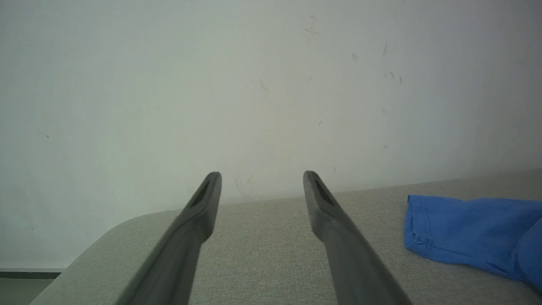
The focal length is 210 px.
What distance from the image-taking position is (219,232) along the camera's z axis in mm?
359

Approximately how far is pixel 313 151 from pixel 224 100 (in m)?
0.233

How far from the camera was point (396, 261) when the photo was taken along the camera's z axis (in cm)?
23.3

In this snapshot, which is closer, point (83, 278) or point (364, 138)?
point (83, 278)

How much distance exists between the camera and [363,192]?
379 mm

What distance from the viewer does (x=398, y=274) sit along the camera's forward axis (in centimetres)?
21.8

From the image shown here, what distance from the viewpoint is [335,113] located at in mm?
460

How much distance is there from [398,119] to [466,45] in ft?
0.639

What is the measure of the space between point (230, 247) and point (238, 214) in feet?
0.284

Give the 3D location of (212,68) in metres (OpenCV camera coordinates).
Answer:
(-0.120, -0.162, 0.432)

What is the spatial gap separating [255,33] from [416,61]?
1.092 feet

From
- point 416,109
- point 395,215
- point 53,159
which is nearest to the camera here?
point 395,215

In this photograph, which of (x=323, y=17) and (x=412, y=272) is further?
(x=323, y=17)

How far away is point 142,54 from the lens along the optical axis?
16.93 inches

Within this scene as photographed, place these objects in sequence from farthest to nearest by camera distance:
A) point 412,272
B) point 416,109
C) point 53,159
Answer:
1. point 53,159
2. point 416,109
3. point 412,272

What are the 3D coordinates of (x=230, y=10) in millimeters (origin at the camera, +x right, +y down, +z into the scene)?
(-77, -260, 395)

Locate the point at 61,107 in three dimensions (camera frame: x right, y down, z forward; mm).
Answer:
(-506, -93, 484)

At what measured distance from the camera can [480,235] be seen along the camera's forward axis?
0.767 feet

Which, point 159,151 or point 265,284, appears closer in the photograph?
point 265,284

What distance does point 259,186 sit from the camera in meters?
0.529

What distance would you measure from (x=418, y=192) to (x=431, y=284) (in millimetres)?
181

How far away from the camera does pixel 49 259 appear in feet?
2.226

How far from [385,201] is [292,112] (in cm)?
24.9
